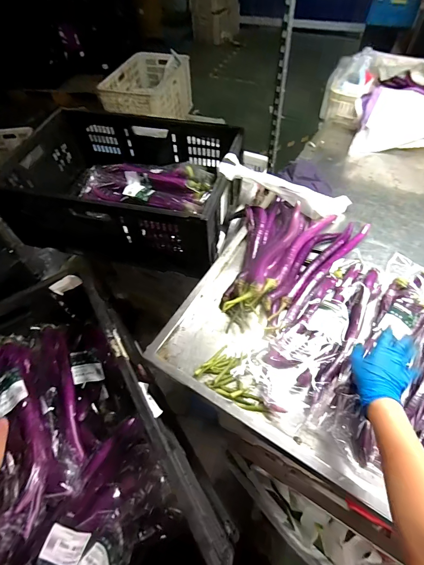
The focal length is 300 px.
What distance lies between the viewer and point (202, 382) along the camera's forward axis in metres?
0.568

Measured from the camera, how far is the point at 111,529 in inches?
17.52

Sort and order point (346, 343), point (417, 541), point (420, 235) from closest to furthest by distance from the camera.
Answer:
point (417, 541) → point (346, 343) → point (420, 235)

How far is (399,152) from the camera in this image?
104.9 cm

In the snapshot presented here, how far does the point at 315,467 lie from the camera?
1.581 ft

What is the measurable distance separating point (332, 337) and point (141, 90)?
7.015 feet

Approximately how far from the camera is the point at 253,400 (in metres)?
0.557

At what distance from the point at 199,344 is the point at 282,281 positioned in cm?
22.8

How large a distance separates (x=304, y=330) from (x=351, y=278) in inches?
6.89

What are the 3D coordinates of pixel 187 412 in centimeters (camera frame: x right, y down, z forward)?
(-8.0, 43.5, 98.7)

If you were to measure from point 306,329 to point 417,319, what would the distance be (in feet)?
0.738

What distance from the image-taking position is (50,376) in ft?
2.041

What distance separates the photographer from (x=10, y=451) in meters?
0.498

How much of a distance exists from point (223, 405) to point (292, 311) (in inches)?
9.51

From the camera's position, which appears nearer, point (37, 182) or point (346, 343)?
point (346, 343)

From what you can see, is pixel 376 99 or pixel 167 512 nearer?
pixel 167 512

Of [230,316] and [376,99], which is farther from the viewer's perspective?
[376,99]

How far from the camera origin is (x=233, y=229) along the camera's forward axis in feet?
3.014

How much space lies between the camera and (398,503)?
34.5 cm

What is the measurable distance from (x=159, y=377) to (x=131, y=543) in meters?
0.545

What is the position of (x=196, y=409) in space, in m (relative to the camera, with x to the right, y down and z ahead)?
(-0.050, 0.424, 0.989)

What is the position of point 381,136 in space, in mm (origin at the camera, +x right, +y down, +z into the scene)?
(553, -477, 968)

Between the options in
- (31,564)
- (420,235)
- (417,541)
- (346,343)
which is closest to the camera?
(417,541)
